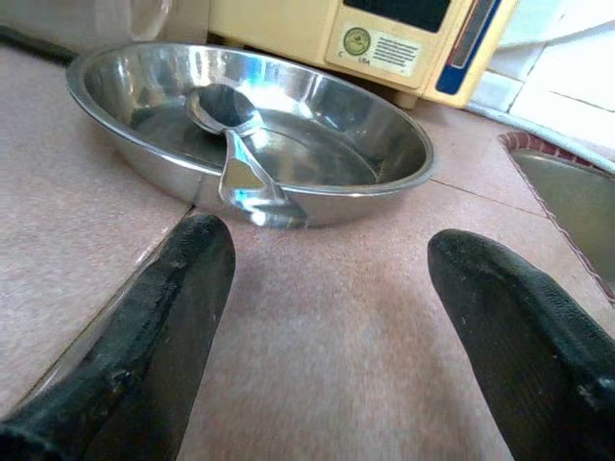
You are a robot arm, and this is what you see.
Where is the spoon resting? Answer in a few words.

In the round metal pan

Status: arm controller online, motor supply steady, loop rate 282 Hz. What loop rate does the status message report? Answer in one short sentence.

The reported loop rate is 282 Hz.

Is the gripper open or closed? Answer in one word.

Open

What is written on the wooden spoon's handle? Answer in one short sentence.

The spoon is shiny metal, not wooden, and no writing can be seen on its handle.

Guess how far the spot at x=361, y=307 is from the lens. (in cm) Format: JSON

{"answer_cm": 13.1}

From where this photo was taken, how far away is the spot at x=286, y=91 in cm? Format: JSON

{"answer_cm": 23.5}

